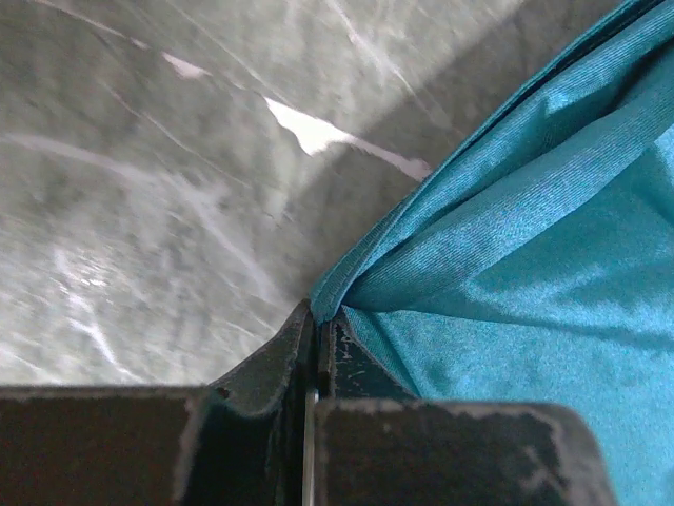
How far into the scene is the spot at column 513, row 211, counting from the camera (mm)? Don't use digits. Answer: one hundred twenty-one millimetres
How far from the camera would you say the spot at column 538, row 75 is (mm)? Don't use digits. Answer: one hundred twenty-seven millimetres
Depth to the spot at column 215, row 138, please. (Unit: mm) Don't use digits. Answer: one hundred thirty-one millimetres
From the camera's point of view, which is nearer: the spot at column 527, row 174 or the spot at column 126, row 365? Answer: the spot at column 527, row 174
From this vantage point, how far off is the spot at column 550, row 23 (mm)? Don't use digits. Answer: one hundred thirty-two millimetres
Need depth of the spot at column 432, row 69 from the camera. (Unit: mm) Don't use digits. Answer: one hundred thirty-two millimetres
